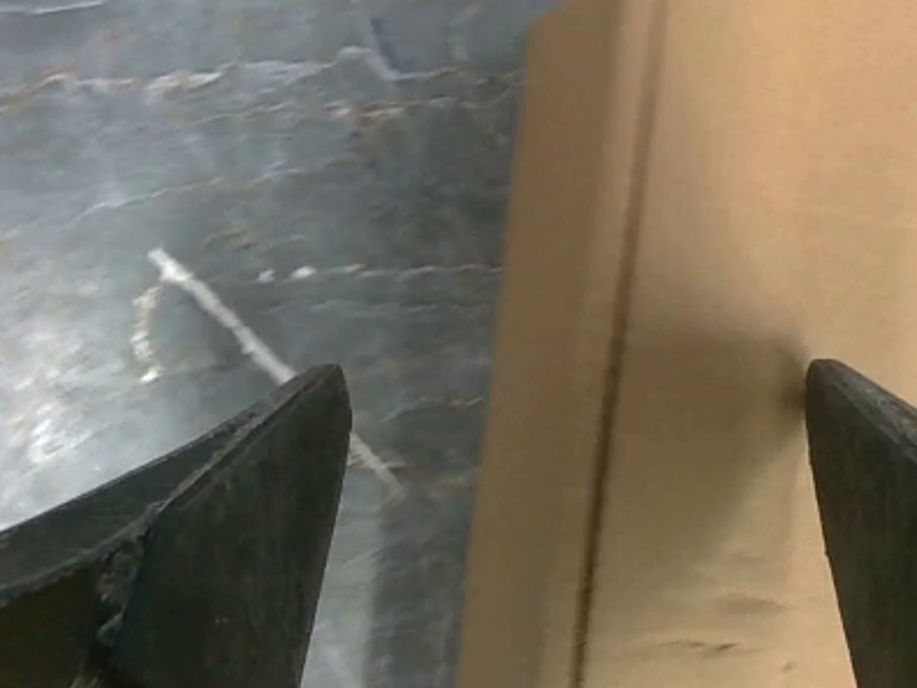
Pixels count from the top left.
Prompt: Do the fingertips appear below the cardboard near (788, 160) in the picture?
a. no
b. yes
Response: b

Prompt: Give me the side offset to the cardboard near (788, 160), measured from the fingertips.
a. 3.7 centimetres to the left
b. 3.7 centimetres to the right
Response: b

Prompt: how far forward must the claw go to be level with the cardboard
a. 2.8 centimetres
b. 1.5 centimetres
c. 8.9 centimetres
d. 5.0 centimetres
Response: a

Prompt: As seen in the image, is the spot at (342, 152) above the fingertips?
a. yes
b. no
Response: a

